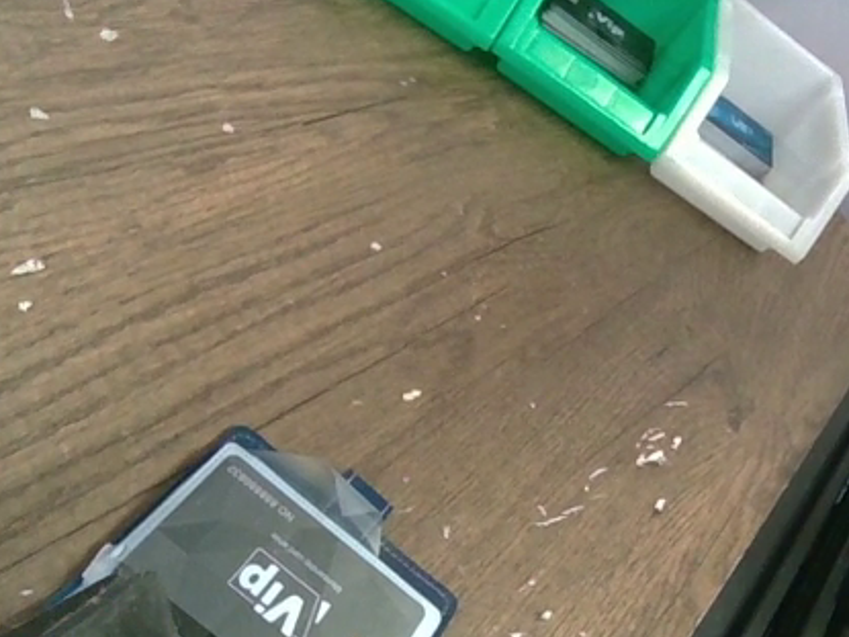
If two balls were rolled at equal speed straight from the camera, one to the dark grey Vip card seen at (275, 595) and one to the black frame rail seen at (776, 605), which object would be hit later, the black frame rail seen at (776, 605) or the dark grey Vip card seen at (275, 595)?
the black frame rail
Shifting the black frame rail seen at (776, 605) which way, left or right in the camera view, would widen the horizontal gap between it and the dark grey Vip card seen at (275, 595)?
right
Which way, right or left, should the view swing so the shot moves off the dark grey Vip card seen at (275, 595) and onto the black frame rail seen at (776, 605)?
right
Would the dark grey Vip card seen at (275, 595) need a longer hook than the black frame rail seen at (776, 605) to pull it in to the camera?
no
